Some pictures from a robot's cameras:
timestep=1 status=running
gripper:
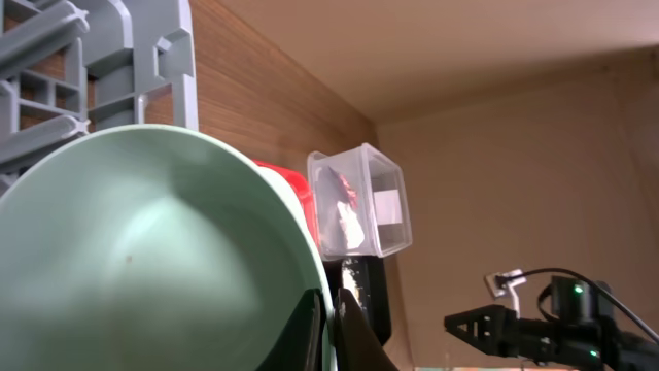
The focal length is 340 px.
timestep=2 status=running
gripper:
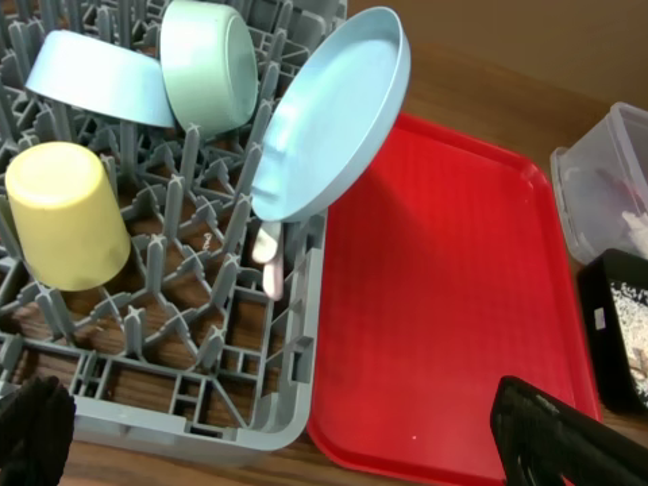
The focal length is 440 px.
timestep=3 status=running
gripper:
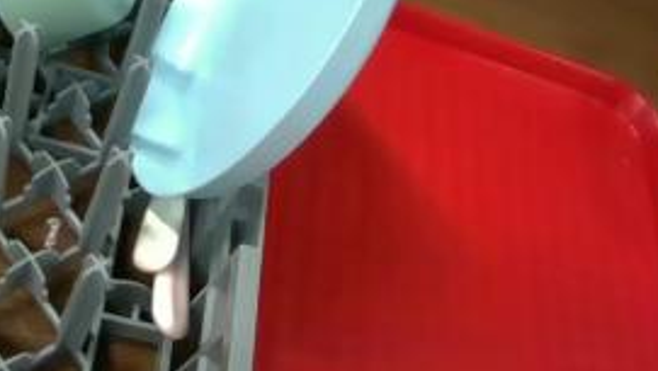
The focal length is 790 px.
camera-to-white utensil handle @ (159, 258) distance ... 346 mm
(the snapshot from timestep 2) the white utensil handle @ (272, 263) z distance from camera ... 352 mm
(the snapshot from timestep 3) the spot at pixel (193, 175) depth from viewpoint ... 357 mm
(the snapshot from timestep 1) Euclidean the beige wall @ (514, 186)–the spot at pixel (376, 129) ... 445 mm
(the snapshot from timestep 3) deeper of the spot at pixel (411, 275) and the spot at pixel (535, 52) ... The spot at pixel (535, 52)
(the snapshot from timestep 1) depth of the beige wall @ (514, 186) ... 935 mm
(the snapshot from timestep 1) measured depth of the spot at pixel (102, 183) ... 116 mm
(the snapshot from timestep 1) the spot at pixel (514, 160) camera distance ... 937 mm
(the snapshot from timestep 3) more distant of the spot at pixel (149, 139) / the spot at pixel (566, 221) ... The spot at pixel (566, 221)
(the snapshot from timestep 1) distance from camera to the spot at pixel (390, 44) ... 590 mm
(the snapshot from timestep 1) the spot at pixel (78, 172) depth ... 109 mm
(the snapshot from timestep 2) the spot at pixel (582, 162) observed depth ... 602 mm
